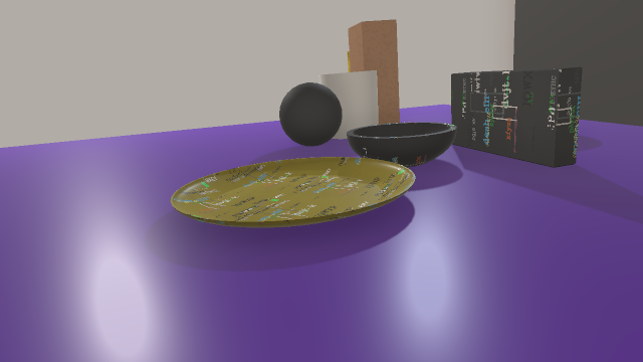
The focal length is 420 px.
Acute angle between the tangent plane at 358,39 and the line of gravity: 0 deg
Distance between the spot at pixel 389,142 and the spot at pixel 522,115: 101 mm
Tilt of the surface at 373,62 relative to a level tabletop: 90 deg
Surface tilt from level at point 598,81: 90 deg
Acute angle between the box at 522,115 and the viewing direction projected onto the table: 15 deg
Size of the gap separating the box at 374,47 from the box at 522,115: 170 mm
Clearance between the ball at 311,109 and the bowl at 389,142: 60 mm
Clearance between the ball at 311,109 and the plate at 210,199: 99 mm
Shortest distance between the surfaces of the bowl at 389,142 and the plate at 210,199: 8 mm
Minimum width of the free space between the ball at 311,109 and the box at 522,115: 110 mm
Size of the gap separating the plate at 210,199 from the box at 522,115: 104 mm
